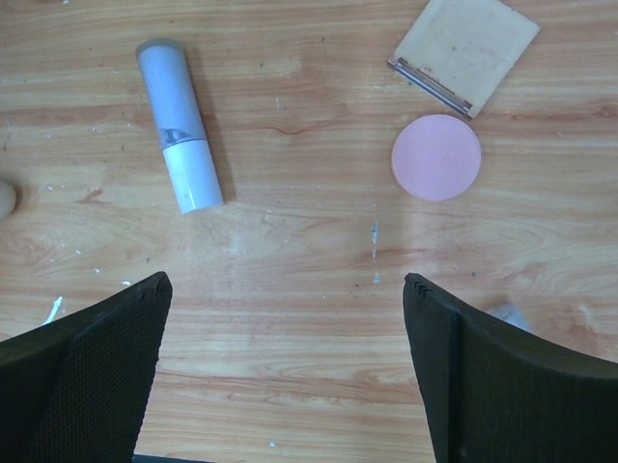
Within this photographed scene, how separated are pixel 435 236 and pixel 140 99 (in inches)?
9.21

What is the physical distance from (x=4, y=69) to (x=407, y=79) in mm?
308

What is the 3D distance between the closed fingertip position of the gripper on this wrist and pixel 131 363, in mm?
57

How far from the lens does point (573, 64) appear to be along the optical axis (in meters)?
0.26

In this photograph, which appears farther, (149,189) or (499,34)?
(149,189)

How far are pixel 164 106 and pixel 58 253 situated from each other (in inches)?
5.98

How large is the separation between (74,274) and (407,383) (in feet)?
0.87

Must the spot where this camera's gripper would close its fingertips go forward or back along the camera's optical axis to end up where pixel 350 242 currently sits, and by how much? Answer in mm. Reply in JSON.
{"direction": "forward", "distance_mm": 140}

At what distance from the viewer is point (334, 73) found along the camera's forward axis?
28.3 cm

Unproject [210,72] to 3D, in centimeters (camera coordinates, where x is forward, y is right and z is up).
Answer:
(29.5, -7.1, 11.4)

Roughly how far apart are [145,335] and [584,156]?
277 mm

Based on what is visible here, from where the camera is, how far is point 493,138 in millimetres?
272

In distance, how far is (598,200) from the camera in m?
0.27

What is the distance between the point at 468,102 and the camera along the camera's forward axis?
0.26m

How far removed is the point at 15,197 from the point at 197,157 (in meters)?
0.17

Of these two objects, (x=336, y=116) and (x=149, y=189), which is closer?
(x=336, y=116)

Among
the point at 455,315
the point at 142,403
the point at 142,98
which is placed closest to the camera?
the point at 455,315

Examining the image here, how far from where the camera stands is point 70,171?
31.6cm

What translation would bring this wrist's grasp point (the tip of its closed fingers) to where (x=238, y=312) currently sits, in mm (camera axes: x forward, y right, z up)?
(155, -44, -40)

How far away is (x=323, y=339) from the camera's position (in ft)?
0.97

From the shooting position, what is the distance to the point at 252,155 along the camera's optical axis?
295 mm

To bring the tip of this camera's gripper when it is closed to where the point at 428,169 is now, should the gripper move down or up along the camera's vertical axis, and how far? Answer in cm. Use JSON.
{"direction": "up", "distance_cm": 5.8}

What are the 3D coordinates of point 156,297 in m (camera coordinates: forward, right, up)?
(0.133, -0.049, -0.021)

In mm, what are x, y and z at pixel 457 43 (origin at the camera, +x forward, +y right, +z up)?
(261, 94, 119)

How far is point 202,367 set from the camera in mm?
311

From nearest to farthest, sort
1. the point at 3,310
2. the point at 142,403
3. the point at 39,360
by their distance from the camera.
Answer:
the point at 39,360
the point at 142,403
the point at 3,310

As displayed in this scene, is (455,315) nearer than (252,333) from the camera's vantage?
Yes
